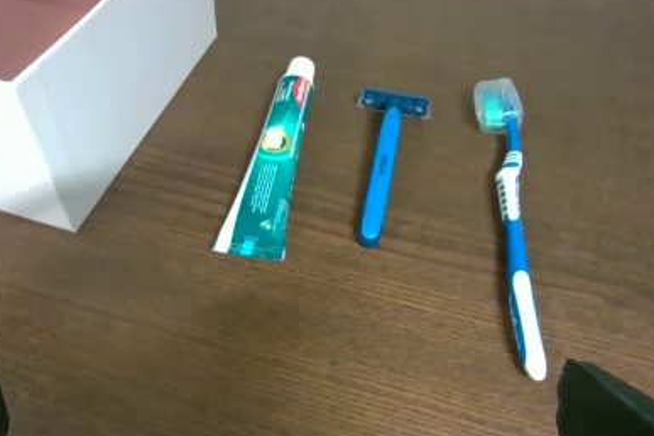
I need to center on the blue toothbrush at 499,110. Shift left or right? right
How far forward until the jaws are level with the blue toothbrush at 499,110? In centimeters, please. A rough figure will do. 25
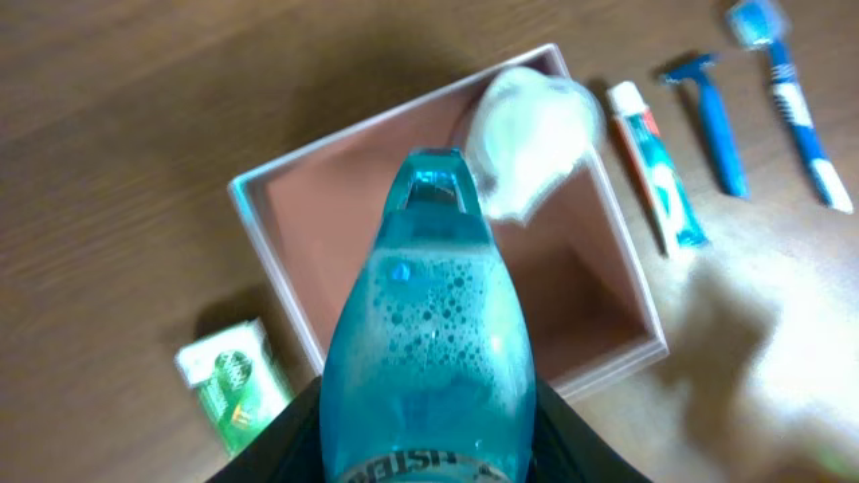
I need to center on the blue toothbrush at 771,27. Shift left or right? right
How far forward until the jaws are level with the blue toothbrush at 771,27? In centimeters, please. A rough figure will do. 30
